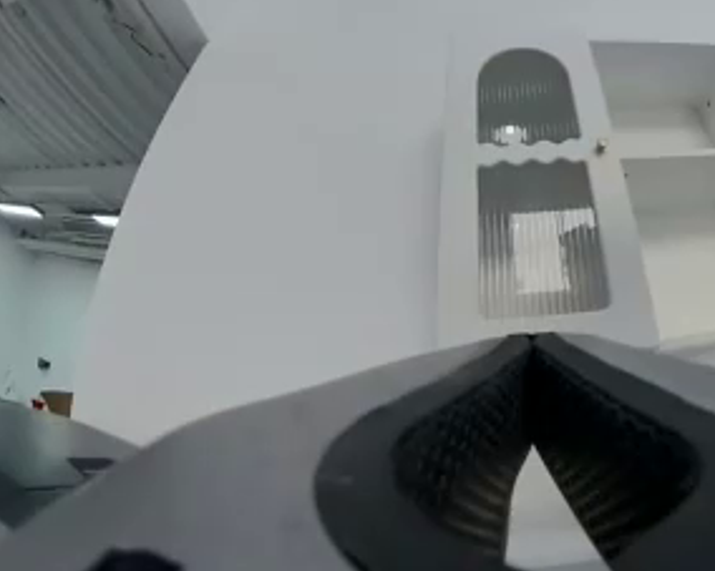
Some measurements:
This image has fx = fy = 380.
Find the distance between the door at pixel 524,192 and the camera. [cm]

53.4 cm

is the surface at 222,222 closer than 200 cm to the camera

Yes

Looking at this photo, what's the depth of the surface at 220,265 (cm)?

101.7 cm

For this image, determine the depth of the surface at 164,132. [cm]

128.7 cm

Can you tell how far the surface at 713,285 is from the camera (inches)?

22.7 in

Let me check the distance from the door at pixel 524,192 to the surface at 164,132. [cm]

124.6 cm

